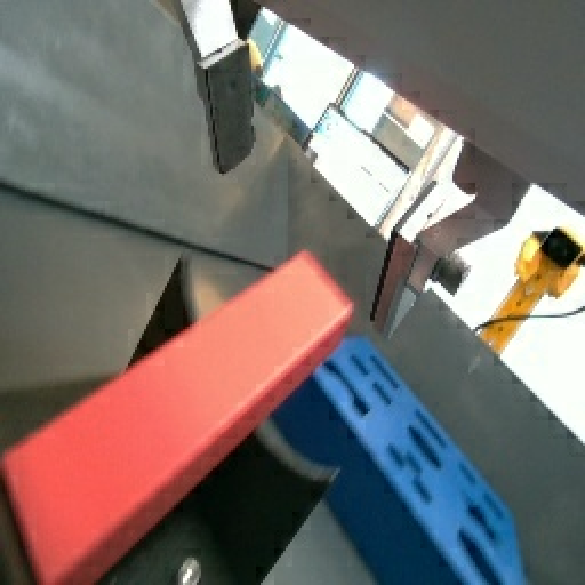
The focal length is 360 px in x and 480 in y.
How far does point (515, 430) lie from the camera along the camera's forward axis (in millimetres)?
491

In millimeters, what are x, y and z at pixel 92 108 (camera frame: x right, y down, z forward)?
(-179, -128, 327)

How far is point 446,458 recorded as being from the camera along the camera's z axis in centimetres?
38.1

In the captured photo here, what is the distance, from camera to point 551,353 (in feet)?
7.161

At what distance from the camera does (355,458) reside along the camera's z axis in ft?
0.885

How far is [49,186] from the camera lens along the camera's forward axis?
0.288m

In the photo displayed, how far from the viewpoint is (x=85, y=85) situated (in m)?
0.322

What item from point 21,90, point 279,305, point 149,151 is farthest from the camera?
point 149,151

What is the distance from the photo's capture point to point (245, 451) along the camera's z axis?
0.564ft

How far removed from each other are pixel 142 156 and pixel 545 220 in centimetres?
266.9

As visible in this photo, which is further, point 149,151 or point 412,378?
point 412,378

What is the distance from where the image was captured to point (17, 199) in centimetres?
26.9

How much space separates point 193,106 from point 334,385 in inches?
12.70

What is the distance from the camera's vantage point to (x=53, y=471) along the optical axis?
0.121 metres

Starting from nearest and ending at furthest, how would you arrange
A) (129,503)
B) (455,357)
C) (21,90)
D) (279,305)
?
1. (129,503)
2. (279,305)
3. (21,90)
4. (455,357)

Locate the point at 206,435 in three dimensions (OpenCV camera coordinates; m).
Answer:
(-0.031, 0.042, 0.139)

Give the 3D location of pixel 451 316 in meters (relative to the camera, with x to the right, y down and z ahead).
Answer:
(0.254, 0.028, 0.546)

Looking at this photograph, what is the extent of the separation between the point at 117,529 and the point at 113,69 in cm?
34.3

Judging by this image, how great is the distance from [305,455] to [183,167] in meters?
0.288

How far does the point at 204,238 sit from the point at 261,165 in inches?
7.40

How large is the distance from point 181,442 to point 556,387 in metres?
2.647

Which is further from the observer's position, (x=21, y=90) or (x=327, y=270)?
(x=327, y=270)

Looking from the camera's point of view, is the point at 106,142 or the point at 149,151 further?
the point at 149,151
